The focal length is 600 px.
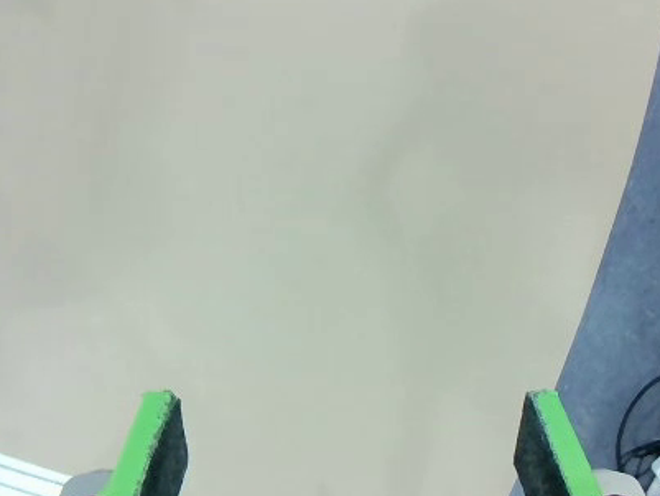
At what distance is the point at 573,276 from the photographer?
414mm

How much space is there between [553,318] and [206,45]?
312 millimetres

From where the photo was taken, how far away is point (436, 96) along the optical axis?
380mm

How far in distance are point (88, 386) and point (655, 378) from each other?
1512mm

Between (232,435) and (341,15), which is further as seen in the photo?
(232,435)

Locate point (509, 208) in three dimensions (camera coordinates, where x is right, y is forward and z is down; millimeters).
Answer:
(123, 400, -28)

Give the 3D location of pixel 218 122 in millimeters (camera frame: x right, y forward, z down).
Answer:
(-74, 383, -82)

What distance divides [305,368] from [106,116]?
0.226 m

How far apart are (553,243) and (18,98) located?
0.393m

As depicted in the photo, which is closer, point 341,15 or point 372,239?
point 341,15

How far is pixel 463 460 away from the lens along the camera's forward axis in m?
0.455

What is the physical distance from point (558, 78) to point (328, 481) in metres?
0.351

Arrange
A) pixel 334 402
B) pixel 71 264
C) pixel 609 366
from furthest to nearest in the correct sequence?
pixel 609 366
pixel 334 402
pixel 71 264

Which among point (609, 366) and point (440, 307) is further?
point (609, 366)

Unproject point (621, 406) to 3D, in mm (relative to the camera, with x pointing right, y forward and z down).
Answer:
(800, 1477, 432)

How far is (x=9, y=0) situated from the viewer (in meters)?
0.357

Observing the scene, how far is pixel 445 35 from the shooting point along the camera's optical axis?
370 millimetres

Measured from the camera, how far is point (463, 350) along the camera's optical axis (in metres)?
0.428

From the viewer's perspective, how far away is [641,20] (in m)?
0.365

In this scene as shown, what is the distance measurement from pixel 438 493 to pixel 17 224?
15.45 inches

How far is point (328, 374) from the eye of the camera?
0.431 m

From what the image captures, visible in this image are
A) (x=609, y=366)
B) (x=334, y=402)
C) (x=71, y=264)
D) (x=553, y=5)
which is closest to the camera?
(x=553, y=5)

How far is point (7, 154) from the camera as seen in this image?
1.262 ft
